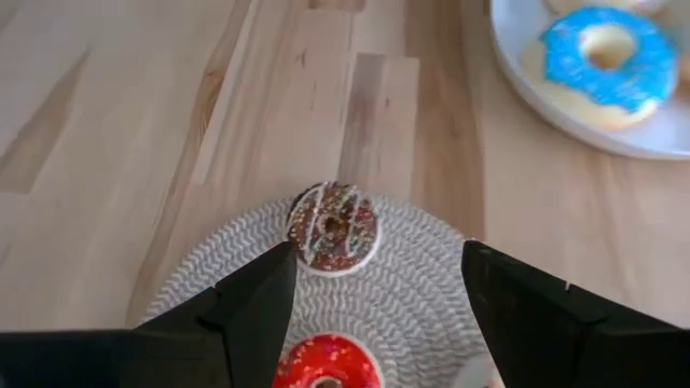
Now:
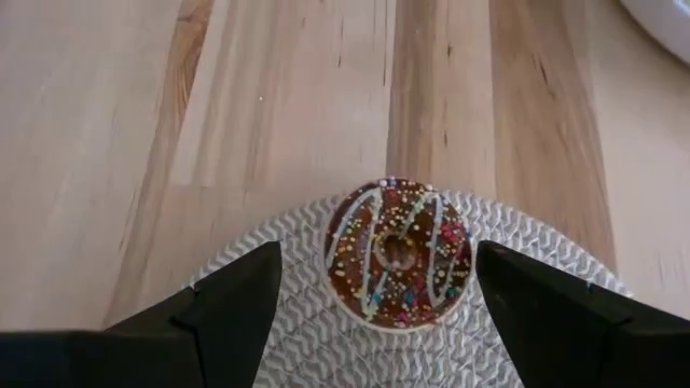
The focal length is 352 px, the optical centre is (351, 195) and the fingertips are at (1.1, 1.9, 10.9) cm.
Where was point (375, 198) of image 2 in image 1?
[319, 192]
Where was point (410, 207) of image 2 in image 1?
[339, 198]
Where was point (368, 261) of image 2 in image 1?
[311, 229]
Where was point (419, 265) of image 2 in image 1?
[343, 233]
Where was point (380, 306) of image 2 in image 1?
[315, 255]
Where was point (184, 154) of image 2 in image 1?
[201, 164]
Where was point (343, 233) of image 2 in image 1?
[297, 211]
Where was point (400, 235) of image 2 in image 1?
[335, 217]
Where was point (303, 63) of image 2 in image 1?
[287, 106]
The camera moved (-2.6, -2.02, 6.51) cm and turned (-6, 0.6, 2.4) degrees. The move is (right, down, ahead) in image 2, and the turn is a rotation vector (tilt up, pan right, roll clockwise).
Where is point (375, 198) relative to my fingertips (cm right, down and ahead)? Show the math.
In image 1: (319, 192)
Lens distortion: small
With the camera's turn undone = (319, 192) rotated by (6, -0.6, -2.4) degrees = (314, 156)
Disparity in x = 314 - 375 = -61 px
Pixels from centre = 314 - 351 = -37 px
Depth = (focal length * move right - pixels from centre * move ahead) / disparity = (352 * (-2.6) - (-37) * 6.51) / (-61) = (-915.2 - (-240.87)) / (-61) = -674.33 / (-61) = 11.1 cm
Right of the camera = (x - centre x) * depth / focal length = (375 - 351) * 11.1 / 352 = 0.8 cm
Down from the camera = (y - centre y) * depth / focal length = (198 - 195) * 11.1 / 352 = 0.1 cm
Offset = (right, down, depth) - fingertips = (0.8, 0.1, 11.1) - (1.1, 1.9, 10.9) = (-0.3, -1.8, 0.2) cm
Between the fingers? maybe
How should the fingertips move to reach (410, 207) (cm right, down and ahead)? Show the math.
In image 1: (339, 198)
Lens distortion: small
With the camera's turn undone = (339, 198) rotated by (6, -0.6, -2.4) degrees = (335, 162)
Disparity in x = 335 - 410 = -75 px
Pixels from centre = 335 - 351 = -16 px
Depth = (focal length * move right - pixels from centre * move ahead) / disparity = (352 * (-2.6) - (-16) * 6.51) / (-75) = (-915.2 - (-104.16)) / (-75) = -811.04 / (-75) = 10.8 cm
Right of the camera = (x - centre x) * depth / focal length = (410 - 351) * 10.8 / 352 = 1.8 cm
Down from the camera = (y - centre y) * depth / focal length = (207 - 195) * 10.8 / 352 = 0.4 cm
Offset = (right, down, depth) - fingertips = (1.8, 0.4, 10.8) - (1.1, 1.9, 10.9) = (0.7, -1.5, -0.1) cm
Between the fingers? maybe
